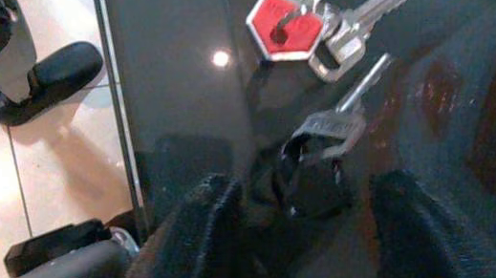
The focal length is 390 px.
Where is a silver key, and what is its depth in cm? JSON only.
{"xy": [346, 46], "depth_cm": 12.5}
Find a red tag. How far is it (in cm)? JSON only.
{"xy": [303, 30], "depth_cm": 12.2}
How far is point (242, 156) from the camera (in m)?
0.13
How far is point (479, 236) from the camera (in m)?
0.07
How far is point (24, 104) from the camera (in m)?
0.57
